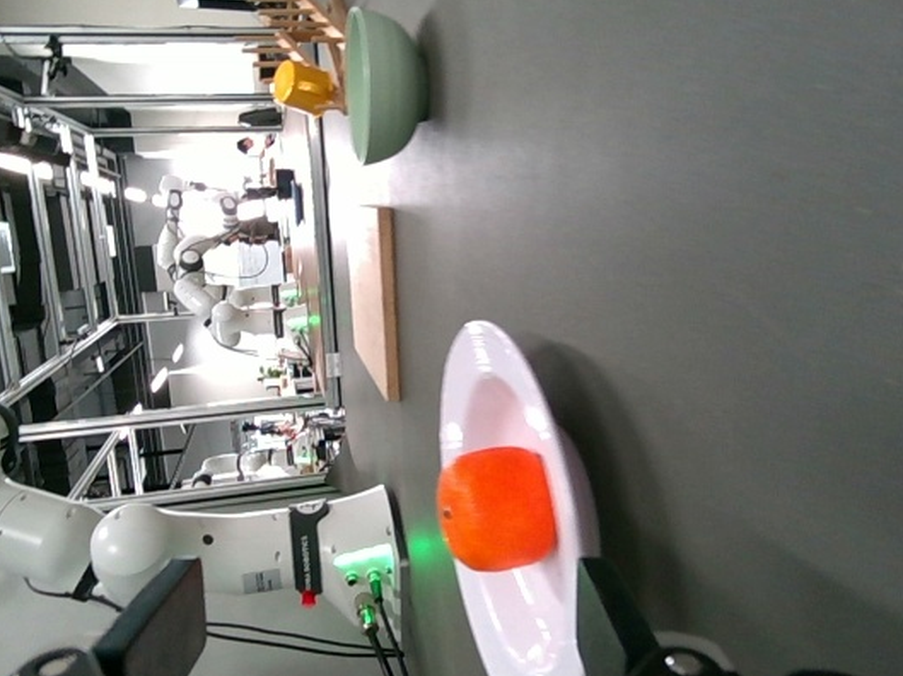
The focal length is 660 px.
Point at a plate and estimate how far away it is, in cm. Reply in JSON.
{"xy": [519, 610], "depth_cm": 38.2}
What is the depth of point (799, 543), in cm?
18.4
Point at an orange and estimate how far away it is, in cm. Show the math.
Pixel: (495, 516)
Edges: (483, 449), (507, 568)
Apparent size = √((507 − 483)² + (568 − 449)²) = 121 px
Actual size ≈ 6.2 cm
Distance = focal length × actual size / apparent size = 660 × 6.2 / 121 = 33.8 cm
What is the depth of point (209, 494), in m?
1.546
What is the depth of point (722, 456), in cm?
21.4
